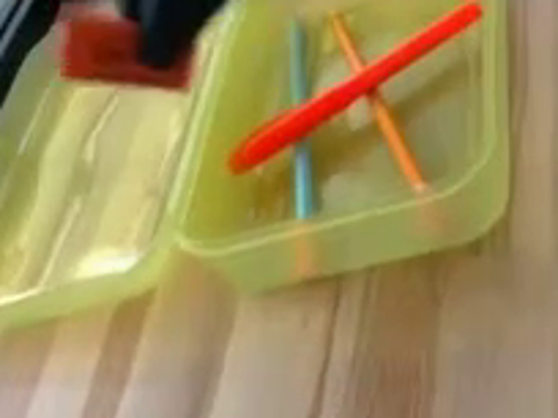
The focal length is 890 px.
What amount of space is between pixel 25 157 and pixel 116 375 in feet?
0.56

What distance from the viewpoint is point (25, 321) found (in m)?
0.43

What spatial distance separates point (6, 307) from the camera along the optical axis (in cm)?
42.3

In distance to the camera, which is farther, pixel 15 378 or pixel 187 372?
pixel 15 378

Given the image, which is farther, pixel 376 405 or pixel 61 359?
pixel 61 359

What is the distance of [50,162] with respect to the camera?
0.51 metres

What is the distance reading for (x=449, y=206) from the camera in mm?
336

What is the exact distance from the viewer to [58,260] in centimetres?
45.0

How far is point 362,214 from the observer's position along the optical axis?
340mm

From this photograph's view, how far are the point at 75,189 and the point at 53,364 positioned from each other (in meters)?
0.11

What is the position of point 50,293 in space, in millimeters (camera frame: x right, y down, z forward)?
(-97, 39, 414)

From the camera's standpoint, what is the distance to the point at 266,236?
0.35 m

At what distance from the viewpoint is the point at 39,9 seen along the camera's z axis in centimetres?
61.1

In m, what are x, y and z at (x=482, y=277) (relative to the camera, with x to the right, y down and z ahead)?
(0.080, 0.027, 0.343)

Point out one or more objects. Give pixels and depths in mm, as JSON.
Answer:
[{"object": "red-orange marker", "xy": [365, 83], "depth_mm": 416}]

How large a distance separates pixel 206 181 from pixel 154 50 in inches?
4.15

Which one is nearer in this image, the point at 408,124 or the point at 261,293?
the point at 261,293

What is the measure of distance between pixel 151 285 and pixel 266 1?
7.06 inches
